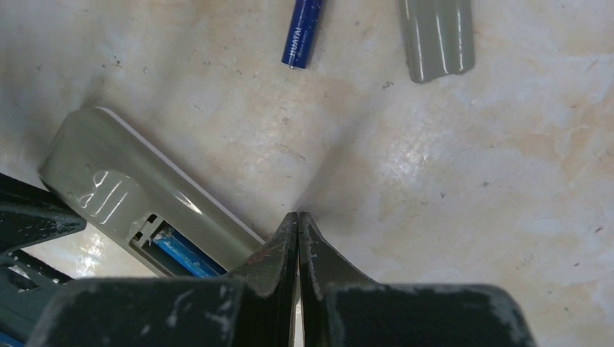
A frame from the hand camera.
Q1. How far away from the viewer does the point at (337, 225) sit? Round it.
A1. approximately 0.15 m

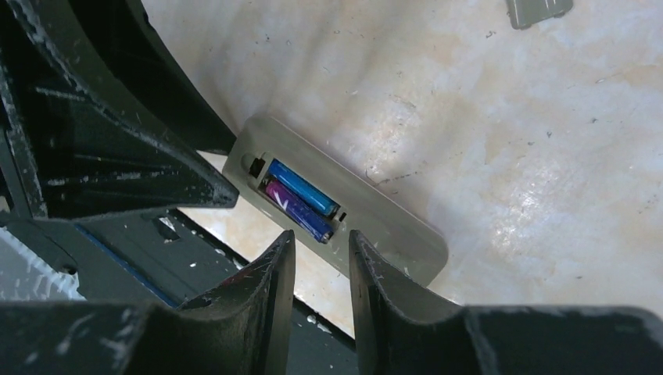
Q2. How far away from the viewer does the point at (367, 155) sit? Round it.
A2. approximately 0.19 m

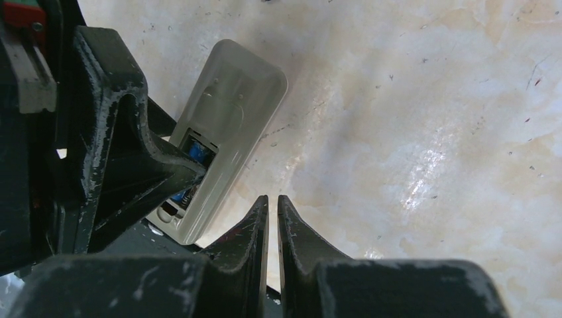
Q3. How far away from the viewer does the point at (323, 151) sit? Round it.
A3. approximately 0.17 m

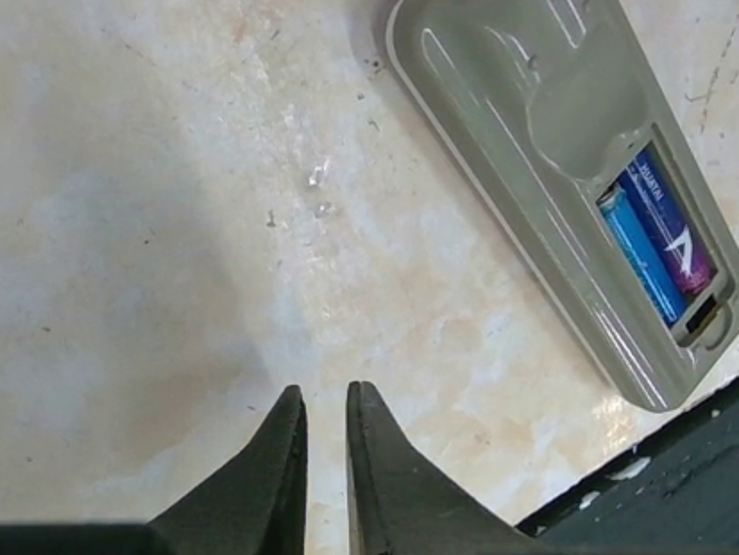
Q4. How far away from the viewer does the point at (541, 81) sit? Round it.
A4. approximately 0.16 m

